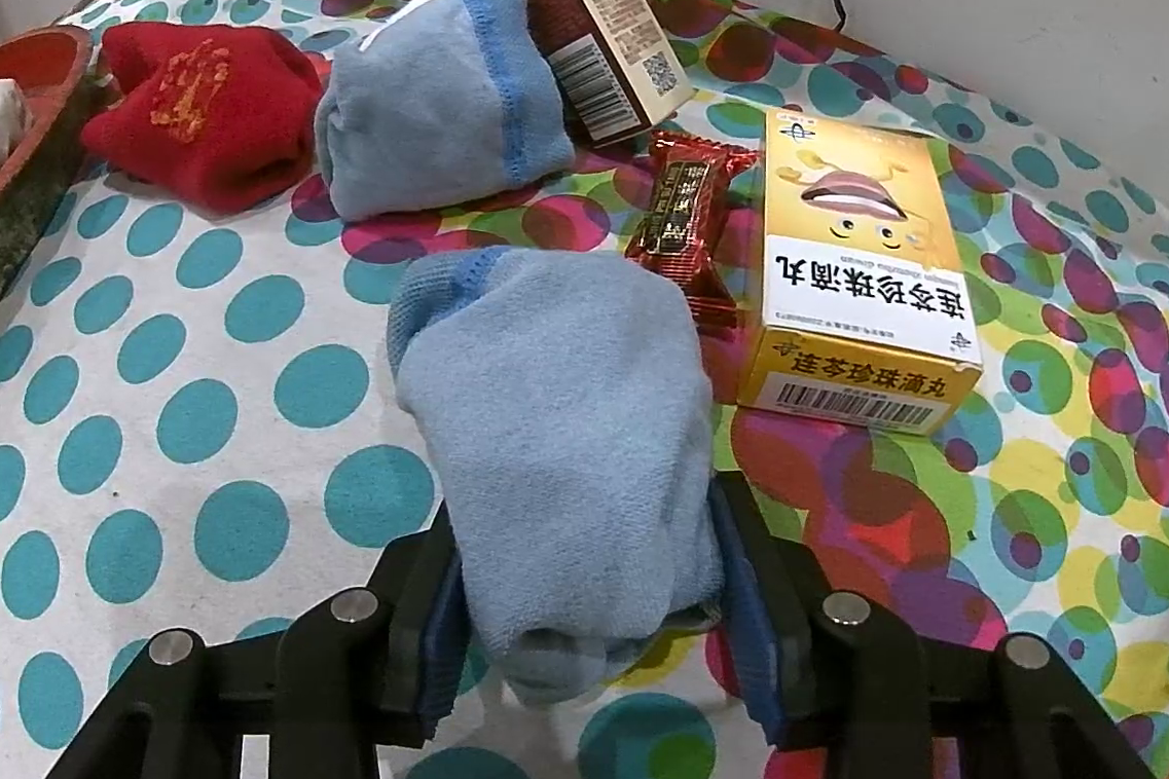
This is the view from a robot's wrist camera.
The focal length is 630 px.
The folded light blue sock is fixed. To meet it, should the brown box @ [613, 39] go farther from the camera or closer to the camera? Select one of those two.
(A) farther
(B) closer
B
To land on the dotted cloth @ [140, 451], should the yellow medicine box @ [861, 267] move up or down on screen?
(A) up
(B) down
B
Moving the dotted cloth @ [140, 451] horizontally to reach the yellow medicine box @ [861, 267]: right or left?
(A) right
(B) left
A
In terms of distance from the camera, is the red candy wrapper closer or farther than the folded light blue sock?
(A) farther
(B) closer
A
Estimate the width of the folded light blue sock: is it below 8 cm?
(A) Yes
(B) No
A
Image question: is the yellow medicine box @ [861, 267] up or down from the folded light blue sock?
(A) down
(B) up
B
